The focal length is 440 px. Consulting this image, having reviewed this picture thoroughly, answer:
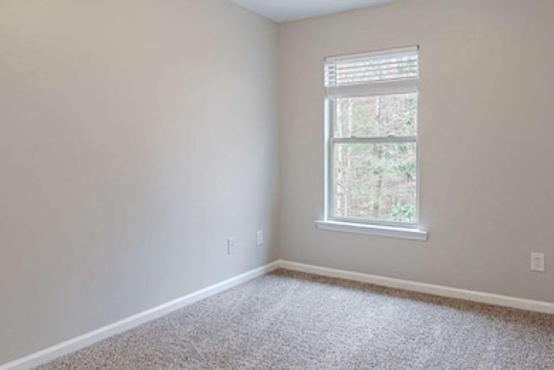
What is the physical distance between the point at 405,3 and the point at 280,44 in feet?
3.96

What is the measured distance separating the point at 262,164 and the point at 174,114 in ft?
3.58

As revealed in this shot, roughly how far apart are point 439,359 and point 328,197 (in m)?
1.89

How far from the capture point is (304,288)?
359cm

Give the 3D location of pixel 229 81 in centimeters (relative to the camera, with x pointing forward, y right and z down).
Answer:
(357, -38, -83)

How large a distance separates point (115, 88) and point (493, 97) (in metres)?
2.55

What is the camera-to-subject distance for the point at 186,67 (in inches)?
125

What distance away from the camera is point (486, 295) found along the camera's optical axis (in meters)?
3.17

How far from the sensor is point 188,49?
10.5ft

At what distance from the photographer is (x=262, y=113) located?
12.9ft

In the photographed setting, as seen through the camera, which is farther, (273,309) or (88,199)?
(273,309)

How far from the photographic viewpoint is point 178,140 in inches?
123

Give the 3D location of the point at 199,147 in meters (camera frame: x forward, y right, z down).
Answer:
(3.31, -0.57, -0.28)

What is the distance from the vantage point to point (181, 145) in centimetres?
316

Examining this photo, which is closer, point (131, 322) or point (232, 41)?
point (131, 322)

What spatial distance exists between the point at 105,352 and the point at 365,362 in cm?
144

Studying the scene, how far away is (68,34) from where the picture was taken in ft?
8.08

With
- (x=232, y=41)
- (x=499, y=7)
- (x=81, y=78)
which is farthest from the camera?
(x=232, y=41)

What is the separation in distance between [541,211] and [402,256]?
109 centimetres

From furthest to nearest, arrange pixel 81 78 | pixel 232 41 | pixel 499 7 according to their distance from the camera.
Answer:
pixel 232 41 → pixel 499 7 → pixel 81 78

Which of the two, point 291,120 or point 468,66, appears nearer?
point 468,66

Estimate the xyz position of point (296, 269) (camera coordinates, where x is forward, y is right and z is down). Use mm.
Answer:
(4127, 189, 793)

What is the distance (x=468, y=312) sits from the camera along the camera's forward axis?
298 cm
